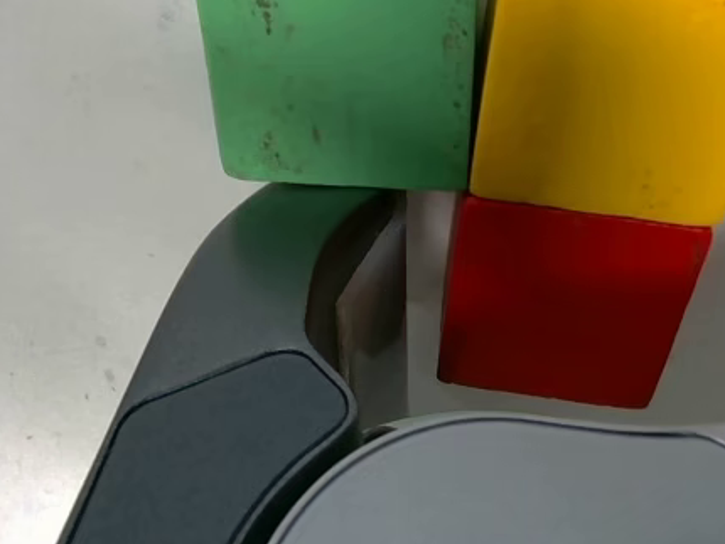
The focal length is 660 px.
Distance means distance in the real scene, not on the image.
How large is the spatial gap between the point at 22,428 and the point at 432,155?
17.8cm

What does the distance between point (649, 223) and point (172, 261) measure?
0.372 feet

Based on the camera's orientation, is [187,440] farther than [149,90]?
No

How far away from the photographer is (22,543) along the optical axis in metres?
0.254

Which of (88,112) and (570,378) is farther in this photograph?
(88,112)

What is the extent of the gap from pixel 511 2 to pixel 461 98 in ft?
0.049

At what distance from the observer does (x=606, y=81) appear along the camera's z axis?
0.090 metres

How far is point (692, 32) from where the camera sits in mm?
85

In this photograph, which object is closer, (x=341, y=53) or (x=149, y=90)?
(x=341, y=53)

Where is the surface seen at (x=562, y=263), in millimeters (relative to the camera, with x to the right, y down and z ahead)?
(33, -1, 107)

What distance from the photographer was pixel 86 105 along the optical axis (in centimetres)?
14.5

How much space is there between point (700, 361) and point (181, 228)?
0.430 ft

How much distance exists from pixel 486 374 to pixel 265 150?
56 millimetres

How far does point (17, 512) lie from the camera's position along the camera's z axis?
242 millimetres

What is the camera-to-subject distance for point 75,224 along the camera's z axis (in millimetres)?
164

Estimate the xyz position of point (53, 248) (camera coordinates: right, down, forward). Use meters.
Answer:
(-0.079, -0.006, 0.170)

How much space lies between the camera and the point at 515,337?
11.5 cm

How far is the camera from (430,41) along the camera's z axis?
0.091 m

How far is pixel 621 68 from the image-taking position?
0.089m

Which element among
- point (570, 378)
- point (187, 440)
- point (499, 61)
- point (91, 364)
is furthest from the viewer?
point (91, 364)

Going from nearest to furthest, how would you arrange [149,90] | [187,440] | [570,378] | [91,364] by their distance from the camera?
[187,440] → [570,378] → [149,90] → [91,364]

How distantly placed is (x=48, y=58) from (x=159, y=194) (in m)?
0.037

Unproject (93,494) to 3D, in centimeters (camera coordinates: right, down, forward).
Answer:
(-2.7, 2.2, 6.7)
